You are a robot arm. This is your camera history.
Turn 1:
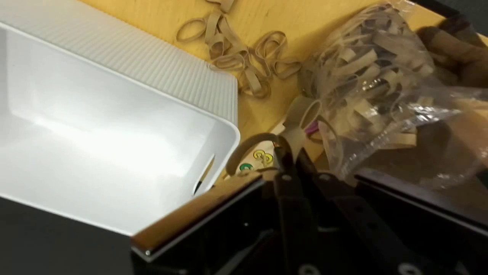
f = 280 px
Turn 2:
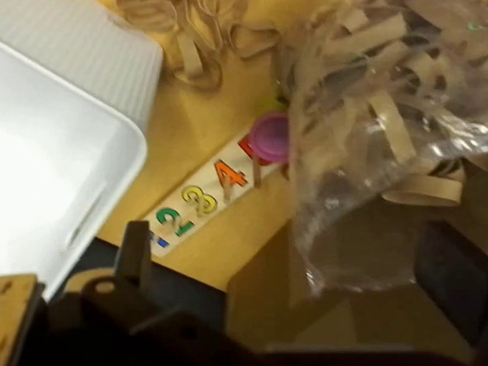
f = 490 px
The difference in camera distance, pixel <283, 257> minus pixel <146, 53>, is 12 cm.
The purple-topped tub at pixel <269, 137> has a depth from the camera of 44 cm.
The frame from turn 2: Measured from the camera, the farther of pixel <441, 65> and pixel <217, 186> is pixel <217, 186>.
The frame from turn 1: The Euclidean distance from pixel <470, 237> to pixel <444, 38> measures 39 cm.
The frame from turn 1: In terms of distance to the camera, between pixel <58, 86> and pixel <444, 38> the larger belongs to pixel <58, 86>.
